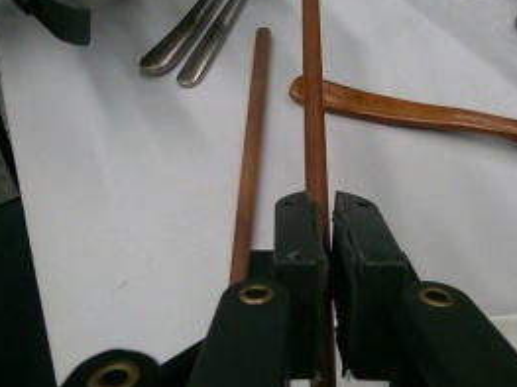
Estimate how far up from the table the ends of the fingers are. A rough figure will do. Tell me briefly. The fingertips are 2 in off the table.
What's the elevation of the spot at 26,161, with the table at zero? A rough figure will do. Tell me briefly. Measured up from the table, the spot at 26,161 is at 0 in.
